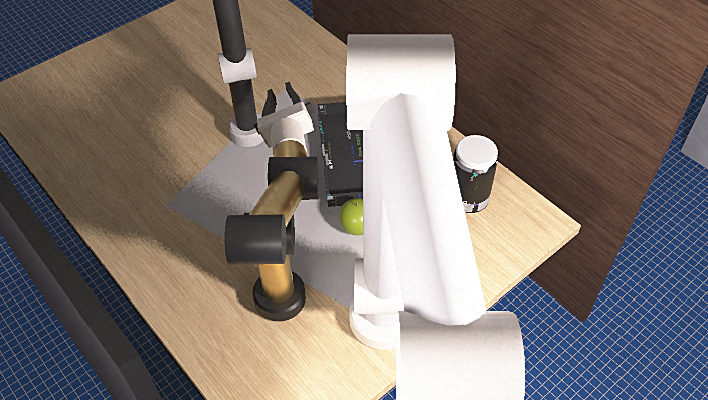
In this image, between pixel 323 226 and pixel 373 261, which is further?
pixel 323 226

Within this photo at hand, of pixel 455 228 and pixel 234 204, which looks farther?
pixel 234 204

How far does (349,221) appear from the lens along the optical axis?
1.339 metres

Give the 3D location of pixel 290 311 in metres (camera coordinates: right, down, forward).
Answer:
(-0.108, 0.187, 1.252)

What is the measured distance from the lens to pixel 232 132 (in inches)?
59.29

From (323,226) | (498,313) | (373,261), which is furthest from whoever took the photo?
(323,226)

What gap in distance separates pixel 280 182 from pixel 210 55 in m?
0.733

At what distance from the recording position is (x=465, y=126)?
1897 millimetres

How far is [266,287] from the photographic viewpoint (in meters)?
1.231

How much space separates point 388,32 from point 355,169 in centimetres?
60.7

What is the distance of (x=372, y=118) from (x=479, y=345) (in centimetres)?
22.5

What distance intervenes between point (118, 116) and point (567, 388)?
124.1 centimetres

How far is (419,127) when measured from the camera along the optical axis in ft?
2.120

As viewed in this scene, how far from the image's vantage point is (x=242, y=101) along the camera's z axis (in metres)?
1.440

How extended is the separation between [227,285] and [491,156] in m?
0.520

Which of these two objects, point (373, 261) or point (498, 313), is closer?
point (498, 313)

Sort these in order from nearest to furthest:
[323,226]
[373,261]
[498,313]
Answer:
[498,313]
[373,261]
[323,226]

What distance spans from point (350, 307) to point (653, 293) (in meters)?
1.109

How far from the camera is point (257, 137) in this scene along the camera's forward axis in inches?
59.35

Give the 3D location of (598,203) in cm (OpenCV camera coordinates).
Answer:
(54.6, 0.8, 165.0)

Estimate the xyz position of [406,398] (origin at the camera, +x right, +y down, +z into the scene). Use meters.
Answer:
(0.041, 0.153, 0.574)

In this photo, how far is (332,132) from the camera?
5.065ft

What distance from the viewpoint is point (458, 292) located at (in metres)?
0.600
